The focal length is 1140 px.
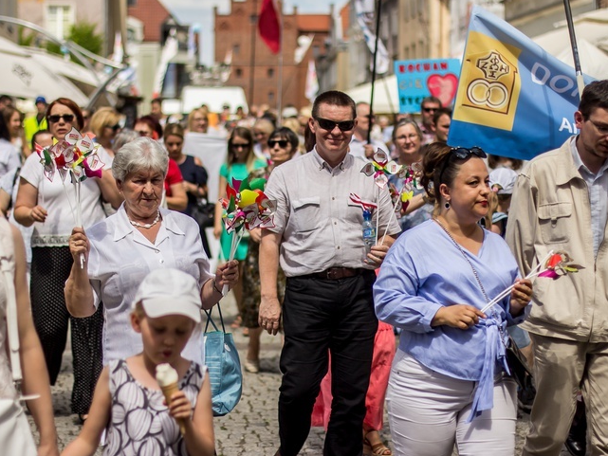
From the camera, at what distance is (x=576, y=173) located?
5.65 m

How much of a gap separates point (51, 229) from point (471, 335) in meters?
3.78

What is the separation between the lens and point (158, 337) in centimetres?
357

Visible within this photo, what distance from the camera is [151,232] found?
5.29m

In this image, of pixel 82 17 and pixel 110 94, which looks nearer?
pixel 110 94

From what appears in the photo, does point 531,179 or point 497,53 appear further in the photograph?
point 497,53

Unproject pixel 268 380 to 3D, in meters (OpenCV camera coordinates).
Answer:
(-0.30, 1.30, 9.69)

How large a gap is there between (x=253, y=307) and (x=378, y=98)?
39.5ft

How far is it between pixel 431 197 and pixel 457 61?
7.09m

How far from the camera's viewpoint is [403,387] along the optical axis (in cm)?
505

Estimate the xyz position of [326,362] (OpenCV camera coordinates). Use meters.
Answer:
(0.13, 0.77, 6.49)

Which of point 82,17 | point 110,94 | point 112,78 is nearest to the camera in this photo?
point 112,78

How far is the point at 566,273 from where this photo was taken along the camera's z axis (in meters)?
5.49

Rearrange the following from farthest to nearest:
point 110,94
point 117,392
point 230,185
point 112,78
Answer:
1. point 110,94
2. point 112,78
3. point 230,185
4. point 117,392

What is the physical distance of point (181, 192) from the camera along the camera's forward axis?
28.0 feet

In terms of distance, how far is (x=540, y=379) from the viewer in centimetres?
574

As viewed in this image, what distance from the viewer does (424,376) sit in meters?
4.99

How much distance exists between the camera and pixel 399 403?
5067 mm

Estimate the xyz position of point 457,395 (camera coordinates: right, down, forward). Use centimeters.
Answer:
(67, 73, 496)

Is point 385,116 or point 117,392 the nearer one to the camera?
point 117,392

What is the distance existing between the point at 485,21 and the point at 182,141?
4054 millimetres

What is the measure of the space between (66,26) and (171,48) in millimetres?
20055

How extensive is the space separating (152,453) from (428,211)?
5352 mm
